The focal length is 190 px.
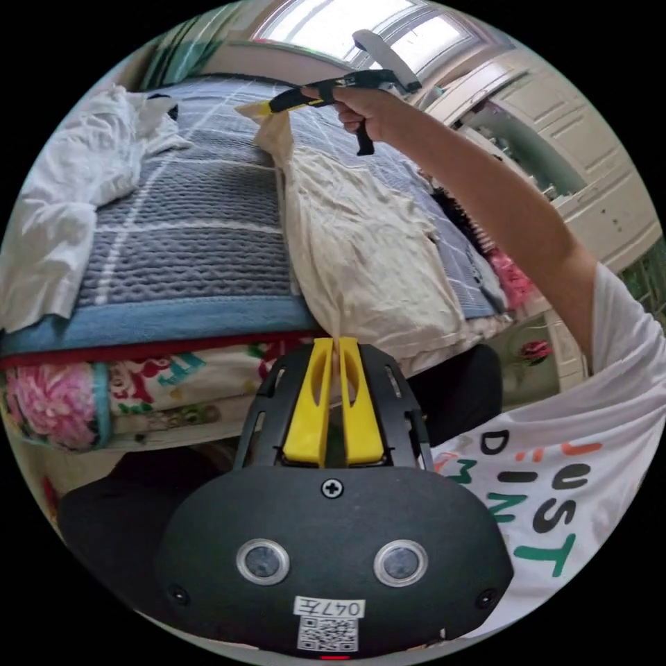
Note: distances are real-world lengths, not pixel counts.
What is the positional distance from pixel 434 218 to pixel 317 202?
571 millimetres

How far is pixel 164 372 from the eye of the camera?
0.112 m

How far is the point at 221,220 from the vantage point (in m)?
0.168

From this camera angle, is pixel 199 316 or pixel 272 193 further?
pixel 272 193

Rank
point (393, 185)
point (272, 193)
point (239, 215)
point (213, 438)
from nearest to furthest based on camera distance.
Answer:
point (213, 438) → point (239, 215) → point (272, 193) → point (393, 185)

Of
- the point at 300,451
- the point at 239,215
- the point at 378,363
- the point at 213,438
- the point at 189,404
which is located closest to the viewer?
the point at 300,451

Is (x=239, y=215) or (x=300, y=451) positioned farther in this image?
(x=239, y=215)

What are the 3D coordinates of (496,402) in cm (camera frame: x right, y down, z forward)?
(40.2, 15.9, 37.1)

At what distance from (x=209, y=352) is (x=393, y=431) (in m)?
0.140

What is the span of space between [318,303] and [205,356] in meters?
0.111

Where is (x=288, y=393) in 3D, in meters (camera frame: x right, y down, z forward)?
(-0.020, 0.024, 0.082)

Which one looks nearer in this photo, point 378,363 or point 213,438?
point 378,363

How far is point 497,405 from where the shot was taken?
36.8 cm

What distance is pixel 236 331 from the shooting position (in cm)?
14.3

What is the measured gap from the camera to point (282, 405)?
77 mm

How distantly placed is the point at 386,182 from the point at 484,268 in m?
0.542

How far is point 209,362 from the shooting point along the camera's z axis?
133 mm

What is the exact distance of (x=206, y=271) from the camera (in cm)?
14.4

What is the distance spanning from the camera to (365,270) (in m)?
0.249

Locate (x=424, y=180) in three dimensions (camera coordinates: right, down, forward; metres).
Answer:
(0.440, -0.780, 0.707)

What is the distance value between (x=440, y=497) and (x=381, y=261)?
0.956 feet

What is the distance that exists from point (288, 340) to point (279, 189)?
0.233m

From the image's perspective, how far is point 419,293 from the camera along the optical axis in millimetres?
309
